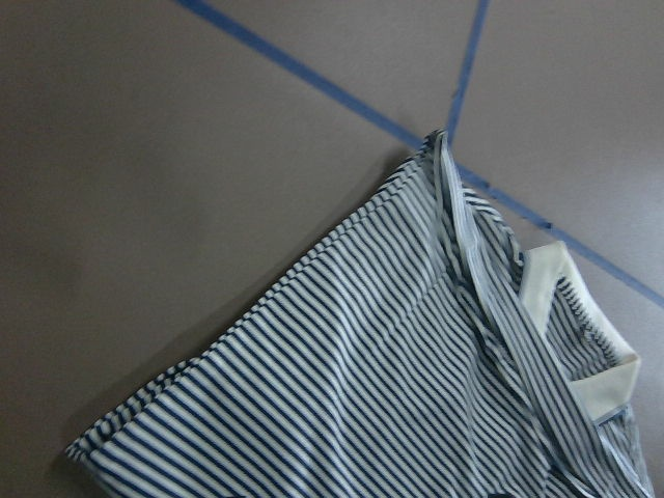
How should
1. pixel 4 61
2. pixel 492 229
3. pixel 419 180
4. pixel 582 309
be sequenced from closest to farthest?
pixel 4 61
pixel 419 180
pixel 492 229
pixel 582 309

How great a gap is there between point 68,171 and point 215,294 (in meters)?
0.097

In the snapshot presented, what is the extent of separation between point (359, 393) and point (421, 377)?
5.2cm

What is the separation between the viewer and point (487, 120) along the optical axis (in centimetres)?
37.8

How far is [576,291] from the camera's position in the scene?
1.351 feet

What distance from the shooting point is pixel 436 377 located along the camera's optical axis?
1.113 feet

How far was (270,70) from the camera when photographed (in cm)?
29.1

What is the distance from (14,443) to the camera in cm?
22.6

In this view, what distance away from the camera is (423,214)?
0.330 metres

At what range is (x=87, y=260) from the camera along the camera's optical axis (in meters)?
0.243

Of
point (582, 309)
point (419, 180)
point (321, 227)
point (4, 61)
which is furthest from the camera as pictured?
point (582, 309)

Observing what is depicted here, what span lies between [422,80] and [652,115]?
30.1 centimetres

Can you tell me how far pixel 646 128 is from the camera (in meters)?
0.488

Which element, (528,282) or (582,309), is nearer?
(528,282)

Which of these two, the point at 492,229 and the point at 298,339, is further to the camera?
the point at 492,229

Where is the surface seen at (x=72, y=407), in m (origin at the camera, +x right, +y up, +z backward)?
(-0.129, -0.077, -0.238)

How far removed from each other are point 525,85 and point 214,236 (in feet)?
0.957

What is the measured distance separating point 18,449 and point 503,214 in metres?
0.348

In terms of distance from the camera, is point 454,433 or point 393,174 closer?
point 393,174

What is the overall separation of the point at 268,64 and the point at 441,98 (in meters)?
0.135

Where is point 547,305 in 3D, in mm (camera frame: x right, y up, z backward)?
(177, -44, -397)

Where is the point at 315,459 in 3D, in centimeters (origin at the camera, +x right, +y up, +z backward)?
(-1.0, -12.3, -28.6)

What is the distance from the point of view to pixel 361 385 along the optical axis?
31.0 centimetres
